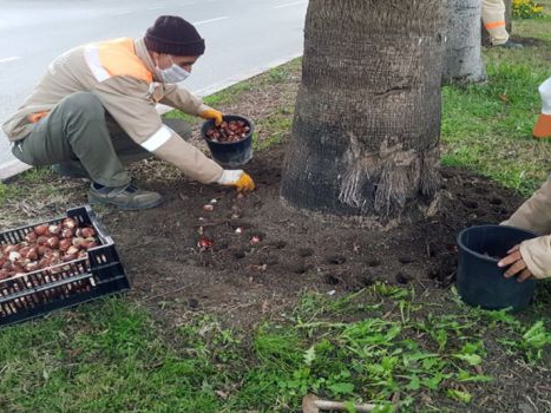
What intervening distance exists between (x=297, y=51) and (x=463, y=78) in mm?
3846

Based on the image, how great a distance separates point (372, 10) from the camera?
2.61m

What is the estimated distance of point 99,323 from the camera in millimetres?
2461

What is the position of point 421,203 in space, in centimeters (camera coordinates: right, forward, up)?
(83, 306, 2)

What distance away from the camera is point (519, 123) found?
485 cm

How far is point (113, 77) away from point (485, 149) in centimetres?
292

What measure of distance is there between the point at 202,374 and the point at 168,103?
2351mm

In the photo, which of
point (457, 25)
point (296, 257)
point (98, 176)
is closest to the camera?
point (296, 257)

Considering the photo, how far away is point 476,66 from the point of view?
6093 mm

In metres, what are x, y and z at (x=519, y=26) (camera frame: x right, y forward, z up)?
(5.11, 11.24, 3.77)

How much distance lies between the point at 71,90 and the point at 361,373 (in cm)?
248

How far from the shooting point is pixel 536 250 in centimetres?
216

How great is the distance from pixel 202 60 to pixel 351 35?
6.05 m

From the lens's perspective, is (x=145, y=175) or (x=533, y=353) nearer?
(x=533, y=353)

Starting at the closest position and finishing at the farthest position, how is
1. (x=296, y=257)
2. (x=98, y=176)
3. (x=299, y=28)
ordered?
1. (x=296, y=257)
2. (x=98, y=176)
3. (x=299, y=28)

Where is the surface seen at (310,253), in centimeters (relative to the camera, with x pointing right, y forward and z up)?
(19, 291, -25)

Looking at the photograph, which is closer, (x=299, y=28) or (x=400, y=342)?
(x=400, y=342)

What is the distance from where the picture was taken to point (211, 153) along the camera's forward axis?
13.4 ft

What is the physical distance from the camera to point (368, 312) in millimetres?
2467

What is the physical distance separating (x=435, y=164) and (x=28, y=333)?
2.23 metres

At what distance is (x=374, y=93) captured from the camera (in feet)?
9.07

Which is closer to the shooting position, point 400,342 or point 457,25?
point 400,342

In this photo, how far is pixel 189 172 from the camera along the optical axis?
3273 millimetres
